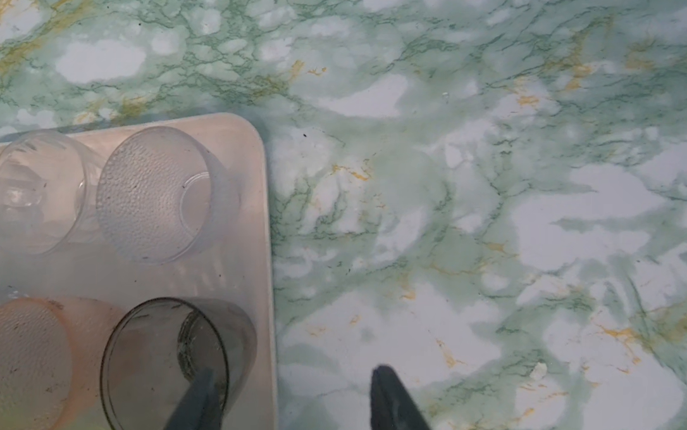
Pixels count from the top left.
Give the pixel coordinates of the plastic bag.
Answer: not found
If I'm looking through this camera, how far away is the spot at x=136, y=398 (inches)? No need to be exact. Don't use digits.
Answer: ten inches
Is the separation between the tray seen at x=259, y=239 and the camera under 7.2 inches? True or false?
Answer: false
